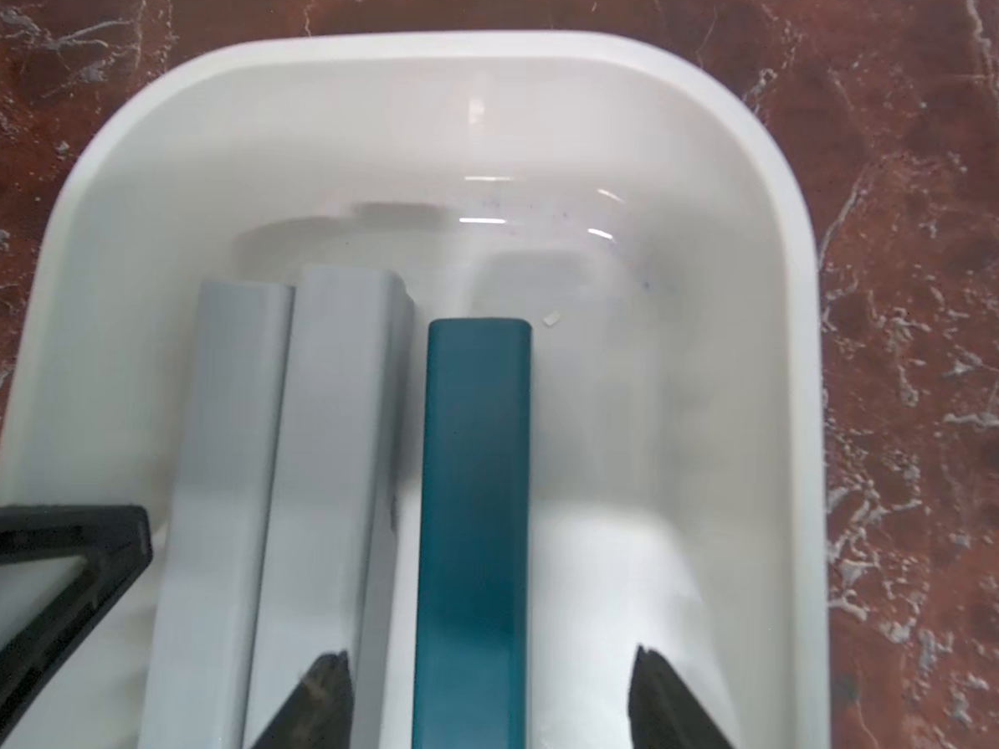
Query: The white storage box near x=569, y=189 is on the left or the right of the end effector?
Result: Right
Query: how much to nudge the hand left or right for the teal bar near x=468, y=726
[m]
Result: Left 0.005 m
Query: From the camera's perspective on the wrist, up or down to point at the white storage box near x=569, y=189?
Result: Up
Query: How far off is the teal bar near x=468, y=726 from whoever took this picture in m?
Result: Roughly 0.130 m
Query: Estimate depth: the white storage box near x=569, y=189. [m]
Result: Roughly 0.178 m
